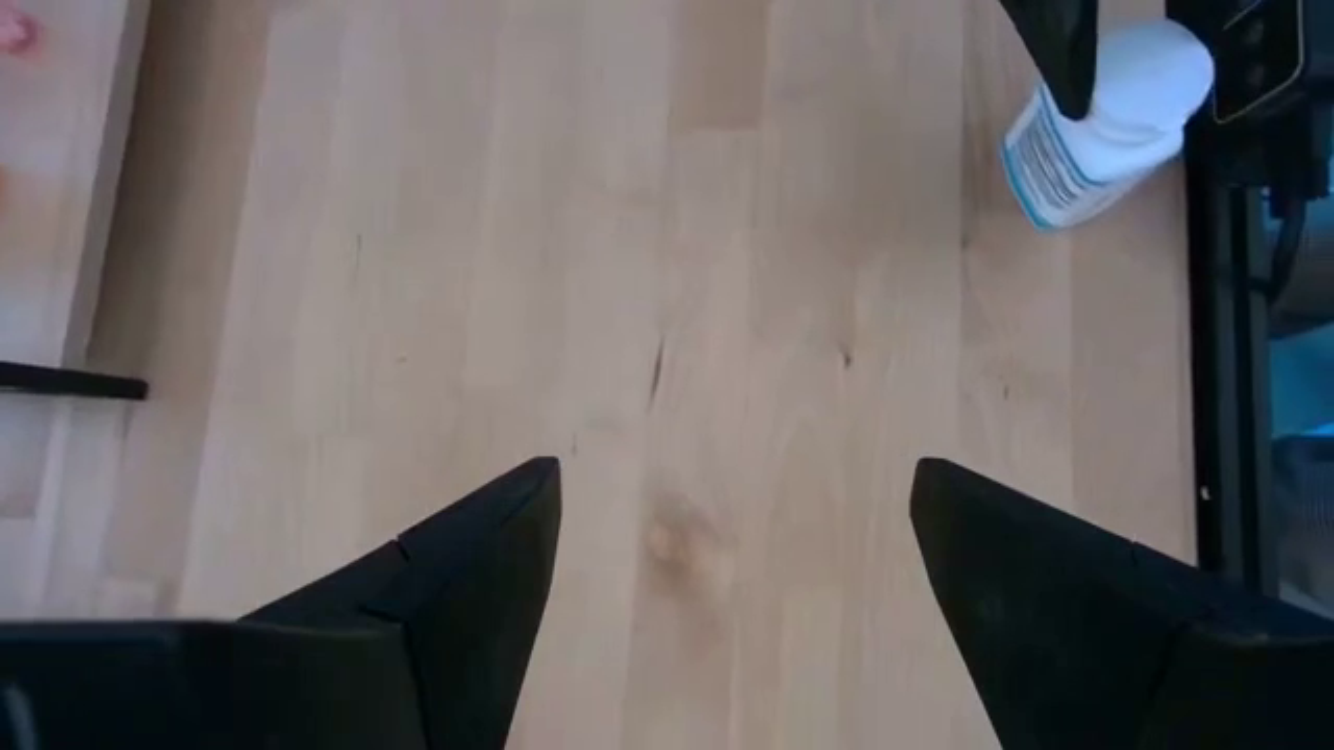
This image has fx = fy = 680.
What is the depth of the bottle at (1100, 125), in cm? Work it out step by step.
True size ≈ 8.5 cm
Endpoints: (1016, 191), (1203, 45)
Size in pixels = √((1203 − 1016)² + (191 − 45)²) = 237 px
Distance from the camera = focal length × true size / size in pixels = 680 × 8.5 / 237 = 24.4 cm
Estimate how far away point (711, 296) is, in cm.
32.2
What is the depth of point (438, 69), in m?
0.362
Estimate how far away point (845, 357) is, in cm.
30.9
